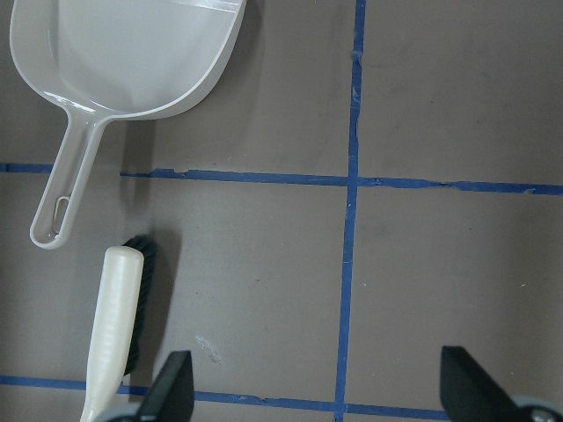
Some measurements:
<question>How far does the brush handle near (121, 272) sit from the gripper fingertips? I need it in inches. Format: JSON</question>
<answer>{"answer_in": 11}</answer>
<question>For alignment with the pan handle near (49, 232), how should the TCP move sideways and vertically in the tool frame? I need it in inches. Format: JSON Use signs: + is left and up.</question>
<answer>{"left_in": 9, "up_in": 1}</answer>
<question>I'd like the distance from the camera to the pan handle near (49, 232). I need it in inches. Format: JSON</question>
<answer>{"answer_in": 14}</answer>
